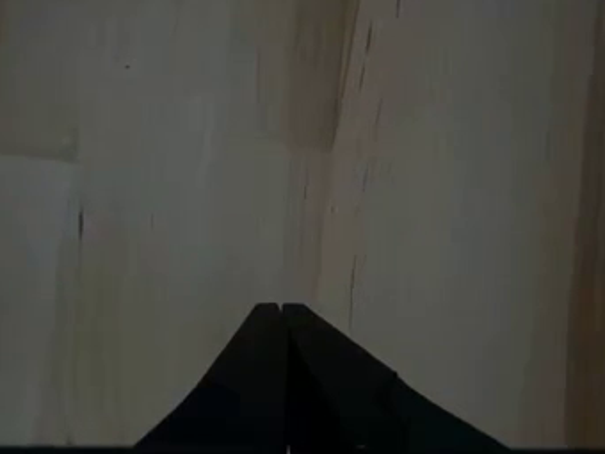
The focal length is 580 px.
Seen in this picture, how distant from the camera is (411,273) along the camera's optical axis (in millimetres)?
228

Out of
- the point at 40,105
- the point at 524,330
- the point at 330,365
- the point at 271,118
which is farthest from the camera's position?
the point at 524,330

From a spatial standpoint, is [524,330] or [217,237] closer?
[217,237]

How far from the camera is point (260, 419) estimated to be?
63 millimetres

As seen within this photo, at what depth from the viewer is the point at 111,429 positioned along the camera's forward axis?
0.19 metres

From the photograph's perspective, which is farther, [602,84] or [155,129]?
[602,84]

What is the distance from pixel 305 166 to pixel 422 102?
0.06 meters

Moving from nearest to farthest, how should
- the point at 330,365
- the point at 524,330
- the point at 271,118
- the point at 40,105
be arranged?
the point at 330,365, the point at 40,105, the point at 271,118, the point at 524,330

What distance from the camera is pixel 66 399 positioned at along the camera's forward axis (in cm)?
18.5

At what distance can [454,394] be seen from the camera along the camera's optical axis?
0.23 m

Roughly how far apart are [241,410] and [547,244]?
0.21 meters

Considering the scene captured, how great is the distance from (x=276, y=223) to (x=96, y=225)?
0.209 feet

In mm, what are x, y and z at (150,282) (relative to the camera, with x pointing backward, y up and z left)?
(-196, -19, 53)

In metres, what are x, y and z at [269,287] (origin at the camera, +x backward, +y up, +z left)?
(-0.210, -0.022, 0.012)

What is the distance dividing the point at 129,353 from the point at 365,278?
91 millimetres

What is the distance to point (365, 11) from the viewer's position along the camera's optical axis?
8.94 inches

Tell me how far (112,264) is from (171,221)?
0.082 ft

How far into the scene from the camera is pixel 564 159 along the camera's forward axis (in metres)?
0.25

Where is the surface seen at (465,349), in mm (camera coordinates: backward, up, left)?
(-234, -48, -62)

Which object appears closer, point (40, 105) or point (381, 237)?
point (40, 105)

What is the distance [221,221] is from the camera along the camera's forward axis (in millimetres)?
205

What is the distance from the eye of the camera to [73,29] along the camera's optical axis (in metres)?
0.19
